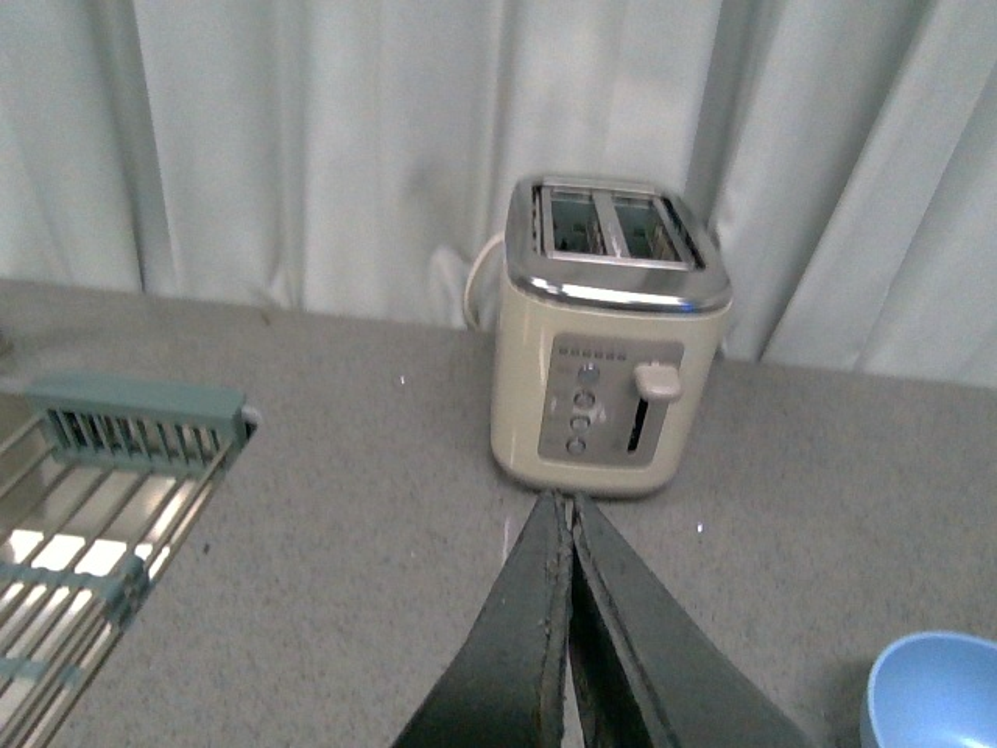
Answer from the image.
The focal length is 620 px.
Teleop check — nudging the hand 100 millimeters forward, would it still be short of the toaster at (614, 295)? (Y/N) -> Y
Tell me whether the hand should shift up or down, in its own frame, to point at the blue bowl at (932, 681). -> down
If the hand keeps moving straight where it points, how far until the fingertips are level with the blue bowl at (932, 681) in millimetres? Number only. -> 136
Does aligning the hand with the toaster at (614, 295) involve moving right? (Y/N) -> Y
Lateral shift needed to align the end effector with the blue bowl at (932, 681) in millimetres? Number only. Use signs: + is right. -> +234
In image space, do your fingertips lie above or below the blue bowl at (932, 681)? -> above
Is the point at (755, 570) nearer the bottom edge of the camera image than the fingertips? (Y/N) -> Y
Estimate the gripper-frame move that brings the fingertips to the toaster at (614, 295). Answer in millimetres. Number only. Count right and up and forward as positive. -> (+62, -78, +279)
